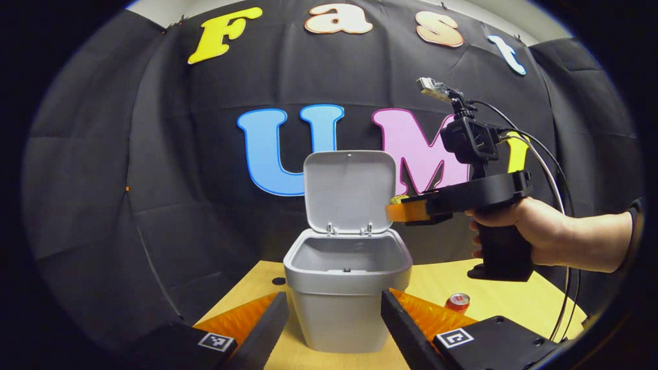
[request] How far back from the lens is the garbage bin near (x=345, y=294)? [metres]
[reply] about 0.267 m
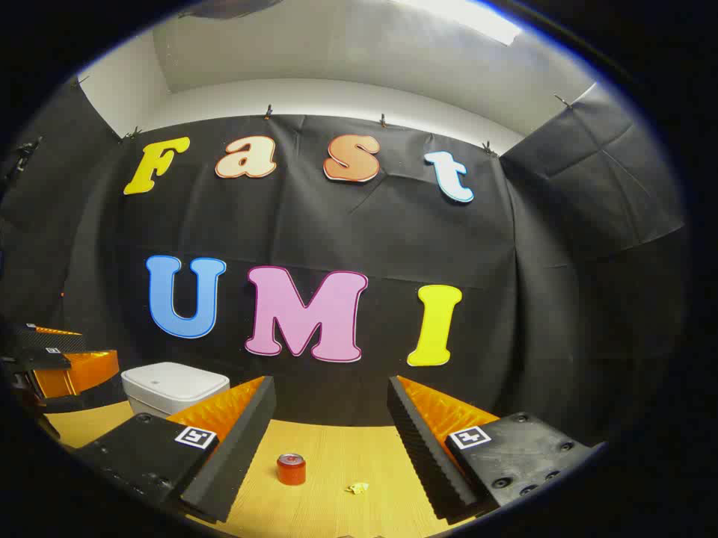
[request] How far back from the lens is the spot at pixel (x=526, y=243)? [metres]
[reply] about 0.825 m
